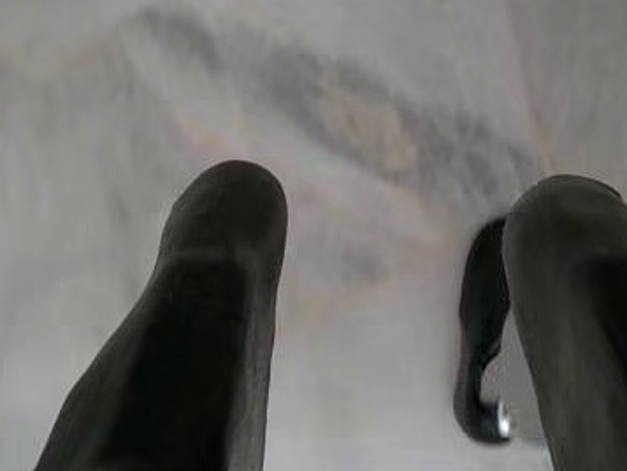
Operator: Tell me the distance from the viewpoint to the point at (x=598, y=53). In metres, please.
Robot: 0.607 m.
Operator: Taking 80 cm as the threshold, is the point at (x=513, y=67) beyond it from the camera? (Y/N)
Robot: N.
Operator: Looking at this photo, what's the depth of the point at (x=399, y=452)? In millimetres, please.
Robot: 660 mm.
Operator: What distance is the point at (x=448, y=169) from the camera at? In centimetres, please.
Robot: 63.1 cm.
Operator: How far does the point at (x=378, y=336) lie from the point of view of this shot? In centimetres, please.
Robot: 65.1 cm.
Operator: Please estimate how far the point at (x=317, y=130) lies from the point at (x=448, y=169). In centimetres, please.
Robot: 12.3 cm.
